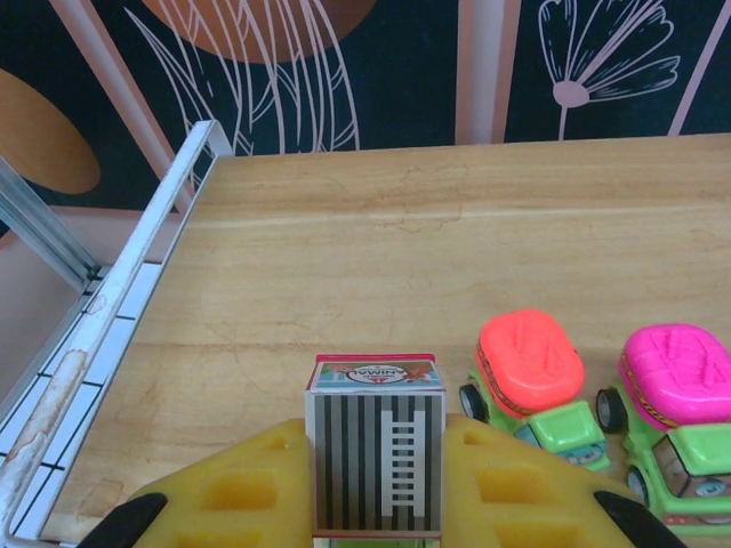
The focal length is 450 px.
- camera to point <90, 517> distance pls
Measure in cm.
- Approx. 14.8cm
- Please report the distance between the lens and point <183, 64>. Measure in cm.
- Approx. 40.9cm
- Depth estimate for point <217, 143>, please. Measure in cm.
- Approx. 25.3cm
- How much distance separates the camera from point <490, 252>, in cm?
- Approx. 19.5cm
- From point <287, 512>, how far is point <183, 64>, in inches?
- Approx. 17.5in
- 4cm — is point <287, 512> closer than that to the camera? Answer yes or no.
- No
